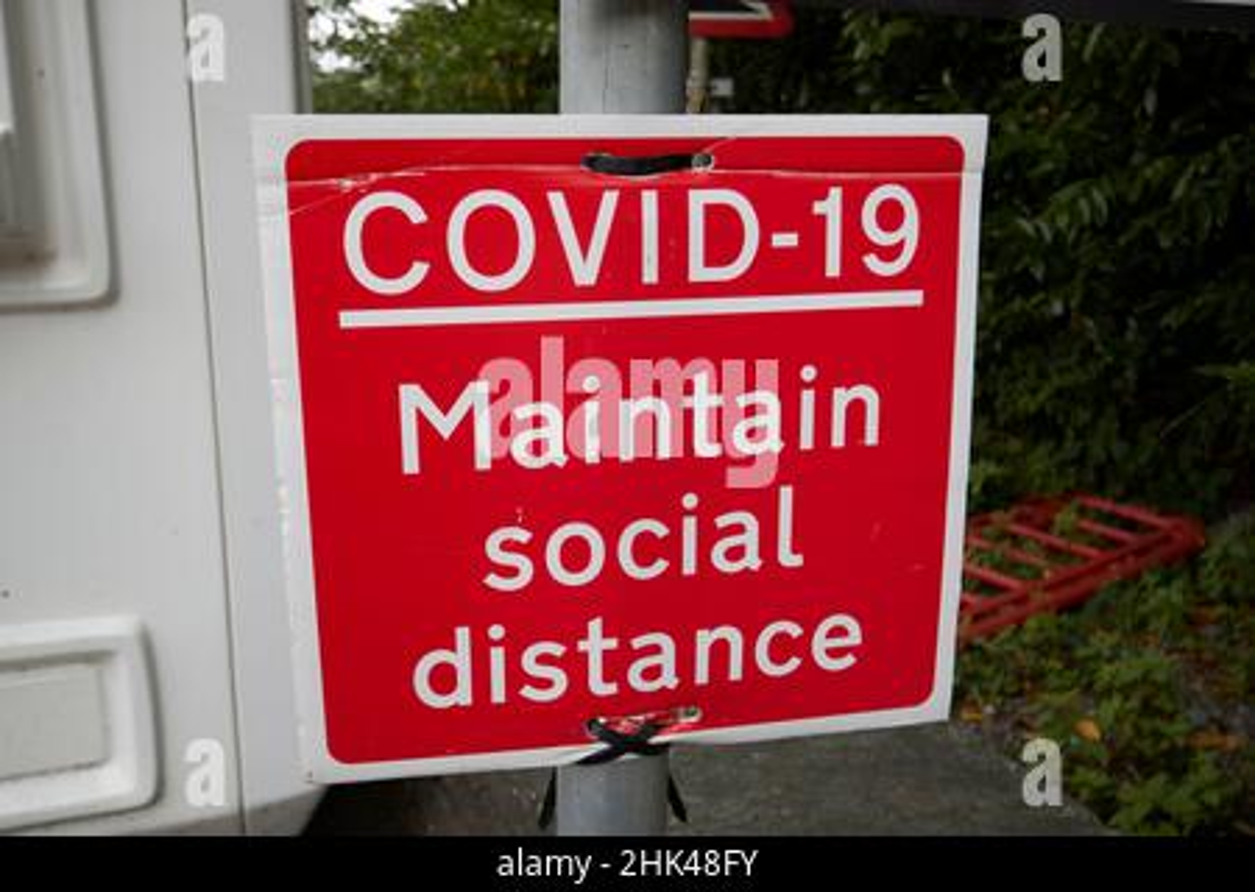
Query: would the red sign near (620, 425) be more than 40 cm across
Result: Yep
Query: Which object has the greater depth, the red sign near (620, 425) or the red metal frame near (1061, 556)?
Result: My answer is the red metal frame.
